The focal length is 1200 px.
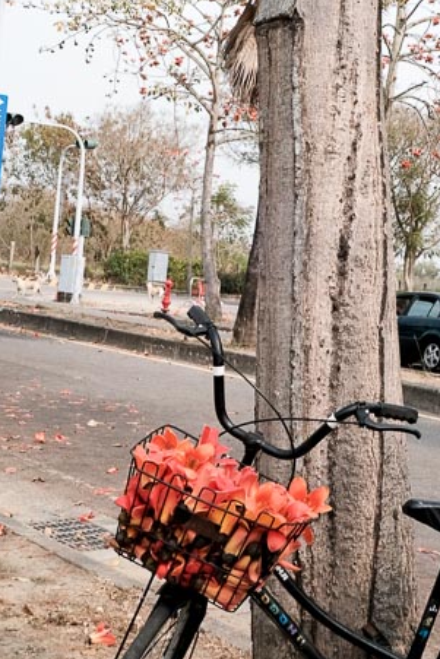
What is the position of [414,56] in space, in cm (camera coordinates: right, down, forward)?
(357, -503, 2177)

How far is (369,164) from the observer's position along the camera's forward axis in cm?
317

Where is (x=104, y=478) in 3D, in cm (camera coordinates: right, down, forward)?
(-79, 101, 838)

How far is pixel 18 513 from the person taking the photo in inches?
279

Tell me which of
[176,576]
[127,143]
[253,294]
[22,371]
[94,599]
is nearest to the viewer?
[176,576]

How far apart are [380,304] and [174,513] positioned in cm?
91

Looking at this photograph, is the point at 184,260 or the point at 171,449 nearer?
the point at 171,449

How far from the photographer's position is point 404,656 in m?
3.09

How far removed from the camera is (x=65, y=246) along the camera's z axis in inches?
2046

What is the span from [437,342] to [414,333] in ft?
1.98

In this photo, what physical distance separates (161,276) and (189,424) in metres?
26.3

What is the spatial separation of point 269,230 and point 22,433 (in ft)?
23.8

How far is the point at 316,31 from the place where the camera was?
3.13 meters

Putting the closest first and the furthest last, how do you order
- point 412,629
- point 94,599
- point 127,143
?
1. point 412,629
2. point 94,599
3. point 127,143

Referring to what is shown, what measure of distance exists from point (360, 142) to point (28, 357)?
555 inches

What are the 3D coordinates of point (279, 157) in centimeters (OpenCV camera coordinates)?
(16, -46, 318)

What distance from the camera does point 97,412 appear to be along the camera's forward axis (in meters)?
11.8

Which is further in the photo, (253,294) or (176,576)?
(253,294)

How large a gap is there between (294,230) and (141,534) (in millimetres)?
922

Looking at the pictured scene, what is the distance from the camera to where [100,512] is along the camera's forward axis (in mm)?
7299

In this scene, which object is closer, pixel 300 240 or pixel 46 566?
pixel 300 240

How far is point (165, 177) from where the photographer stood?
52944 millimetres

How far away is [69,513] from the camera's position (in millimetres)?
7160
